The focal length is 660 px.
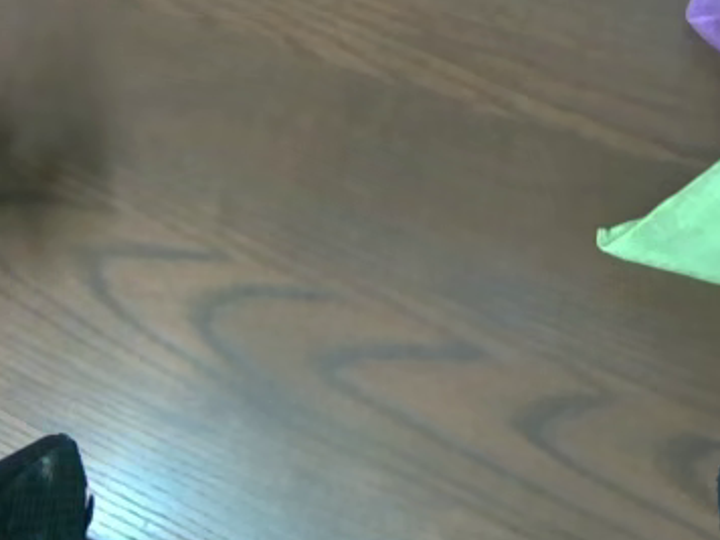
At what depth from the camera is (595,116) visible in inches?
19.23

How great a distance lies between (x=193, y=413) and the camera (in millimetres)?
450

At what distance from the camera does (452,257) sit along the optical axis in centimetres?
46.5

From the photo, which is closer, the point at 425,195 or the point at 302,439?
the point at 302,439

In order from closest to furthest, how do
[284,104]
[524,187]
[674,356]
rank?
[674,356] → [524,187] → [284,104]

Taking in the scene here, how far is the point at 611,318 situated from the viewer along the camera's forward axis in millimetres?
440

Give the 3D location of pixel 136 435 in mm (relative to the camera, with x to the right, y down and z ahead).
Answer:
(-148, 110, 449)

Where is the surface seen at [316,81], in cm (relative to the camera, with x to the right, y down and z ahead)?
(-3.4, -15.1, 52.2)

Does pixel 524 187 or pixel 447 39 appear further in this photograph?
pixel 447 39

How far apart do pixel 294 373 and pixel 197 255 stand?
115 millimetres

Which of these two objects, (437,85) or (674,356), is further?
(437,85)

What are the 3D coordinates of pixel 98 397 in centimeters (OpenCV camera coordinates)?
(-17.8, 8.7, 46.0)

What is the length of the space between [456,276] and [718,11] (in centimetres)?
29.1

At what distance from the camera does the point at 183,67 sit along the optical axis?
540 mm

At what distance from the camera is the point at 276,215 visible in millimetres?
489

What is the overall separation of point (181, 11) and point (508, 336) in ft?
1.266

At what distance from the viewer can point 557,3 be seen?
0.524 m

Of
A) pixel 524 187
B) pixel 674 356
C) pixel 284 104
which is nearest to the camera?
pixel 674 356

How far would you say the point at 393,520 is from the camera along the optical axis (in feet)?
1.363

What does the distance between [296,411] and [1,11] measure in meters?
0.443

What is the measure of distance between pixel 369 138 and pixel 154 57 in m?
0.198

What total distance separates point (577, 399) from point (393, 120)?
0.245 meters

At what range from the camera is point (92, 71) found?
0.547m
